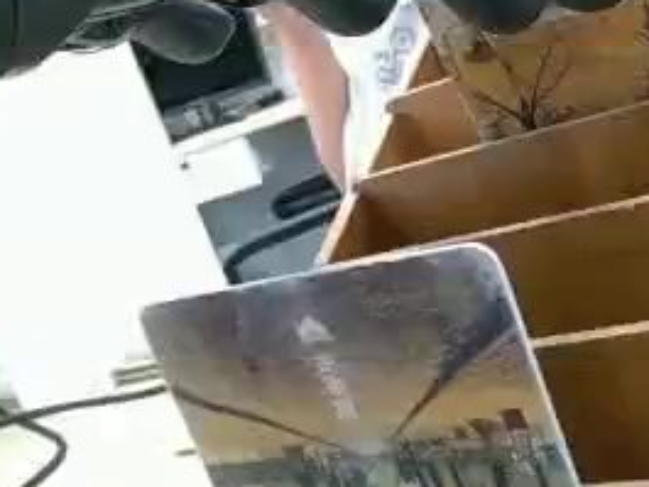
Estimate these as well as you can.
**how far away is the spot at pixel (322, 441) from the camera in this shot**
12.7 cm or so.

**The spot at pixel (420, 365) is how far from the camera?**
I'd estimate 11.5 cm.

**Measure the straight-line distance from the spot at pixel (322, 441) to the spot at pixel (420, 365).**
I'd say 1.9 cm.

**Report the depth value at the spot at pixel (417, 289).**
11.2 cm or so.

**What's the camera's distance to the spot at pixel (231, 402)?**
Looks like 13.2 cm.

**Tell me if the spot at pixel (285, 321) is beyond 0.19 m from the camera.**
nope

